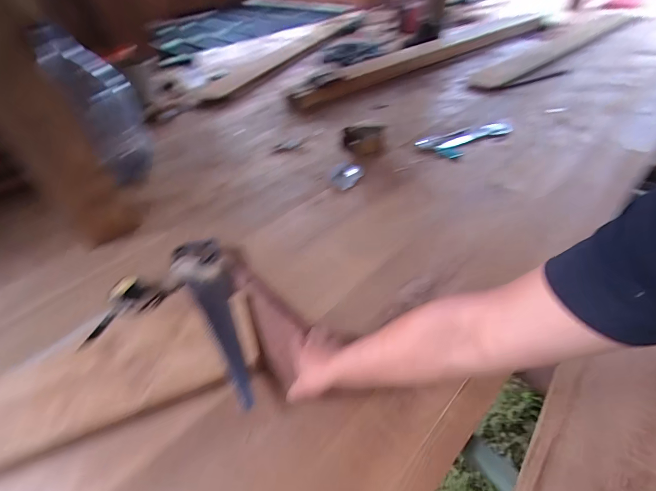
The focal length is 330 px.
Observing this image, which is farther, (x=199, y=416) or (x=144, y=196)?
(x=144, y=196)

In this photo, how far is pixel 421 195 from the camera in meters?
1.005

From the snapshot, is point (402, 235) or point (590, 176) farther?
point (590, 176)

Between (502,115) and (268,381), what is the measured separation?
4.252 feet

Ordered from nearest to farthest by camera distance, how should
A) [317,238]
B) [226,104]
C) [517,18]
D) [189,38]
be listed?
[317,238]
[226,104]
[517,18]
[189,38]

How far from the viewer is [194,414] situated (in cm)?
56.0

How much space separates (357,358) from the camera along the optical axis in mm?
464

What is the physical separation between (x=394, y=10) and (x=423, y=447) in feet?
8.272

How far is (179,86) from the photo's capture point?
1.665m

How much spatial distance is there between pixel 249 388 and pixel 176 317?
21.7cm

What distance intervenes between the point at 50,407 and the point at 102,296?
295 millimetres

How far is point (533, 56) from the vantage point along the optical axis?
1.657m

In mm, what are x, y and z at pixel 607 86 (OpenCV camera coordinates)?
(1204, -685, 1409)

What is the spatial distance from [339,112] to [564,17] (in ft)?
5.276

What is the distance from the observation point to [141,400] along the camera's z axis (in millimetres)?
574

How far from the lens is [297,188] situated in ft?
3.433

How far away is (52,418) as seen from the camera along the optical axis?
543mm

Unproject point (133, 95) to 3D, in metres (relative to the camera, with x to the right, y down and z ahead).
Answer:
(-0.604, -0.466, 1.016)

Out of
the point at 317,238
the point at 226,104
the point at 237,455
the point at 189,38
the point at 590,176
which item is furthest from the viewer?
the point at 189,38

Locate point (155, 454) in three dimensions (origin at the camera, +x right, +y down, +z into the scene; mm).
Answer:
(-278, 336, 526)

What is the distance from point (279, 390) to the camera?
0.591 m

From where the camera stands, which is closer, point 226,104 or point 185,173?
point 185,173

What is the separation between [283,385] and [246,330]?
13.5 centimetres
